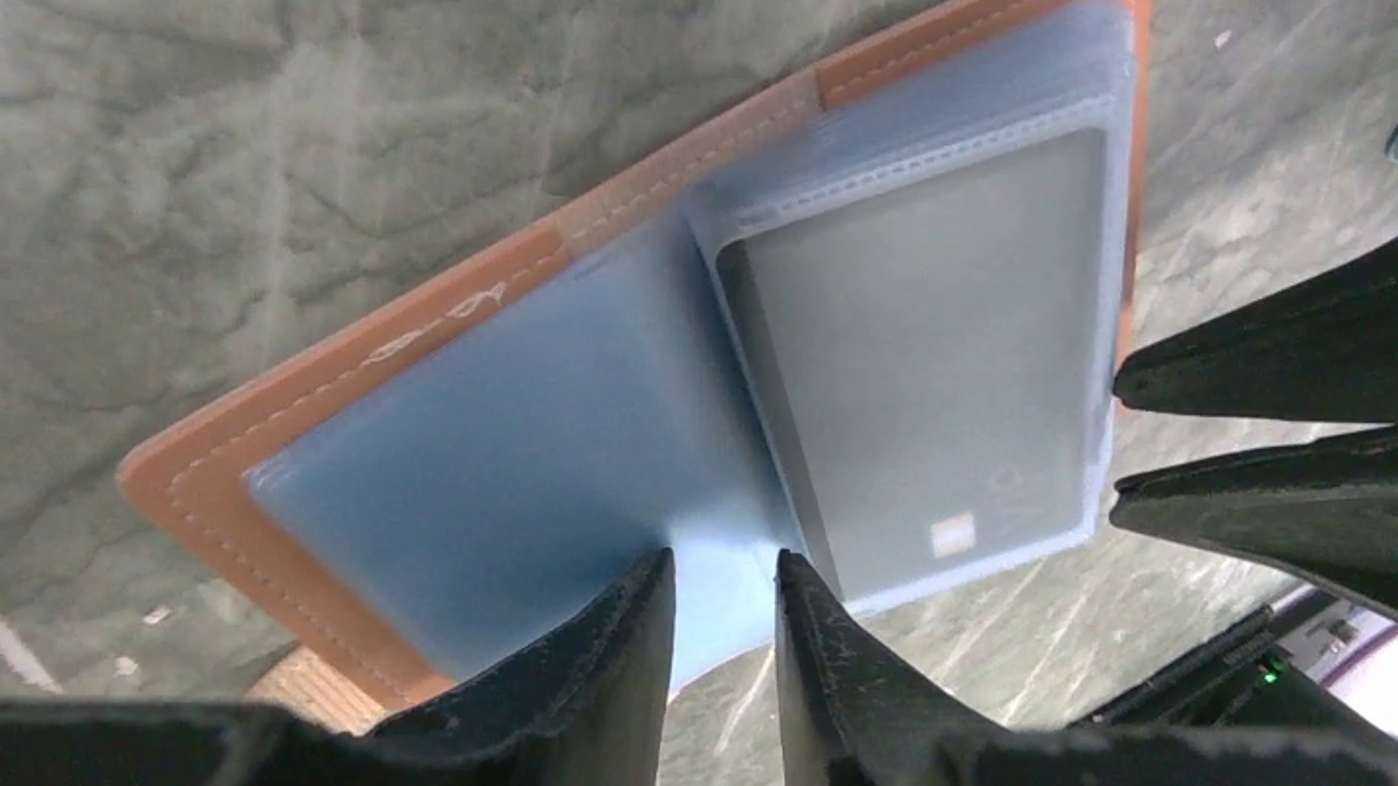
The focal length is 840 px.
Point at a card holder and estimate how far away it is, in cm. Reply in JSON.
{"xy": [525, 431], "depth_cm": 11.6}
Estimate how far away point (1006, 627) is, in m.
0.251
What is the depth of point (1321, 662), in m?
0.447
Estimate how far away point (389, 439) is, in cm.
10.9
